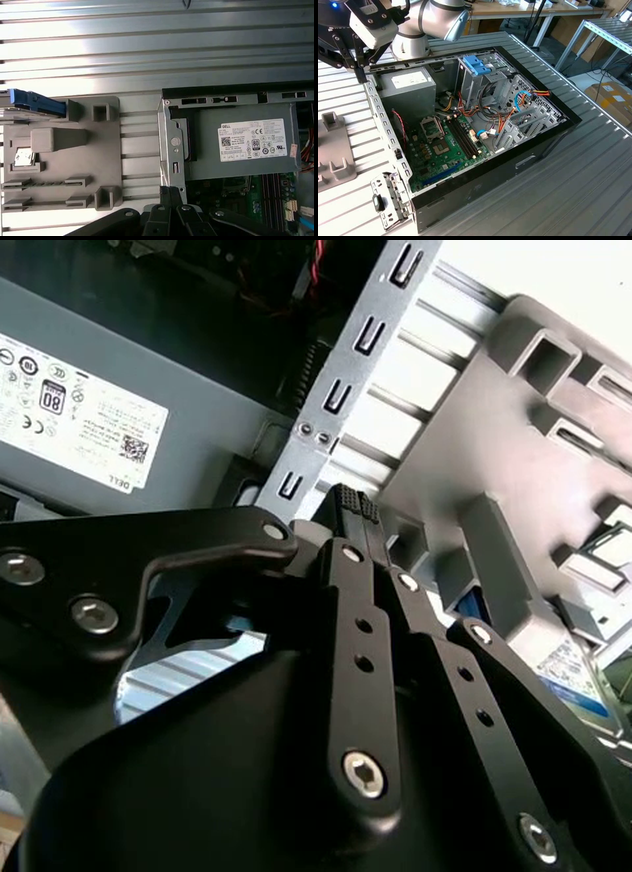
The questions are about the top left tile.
longest side of the power supply seen at (240, 142): 118 millimeters
the power supply seen at (240, 142) width (real): 77 millimeters
camera depth of the power supply seen at (240, 142): 218 millimeters
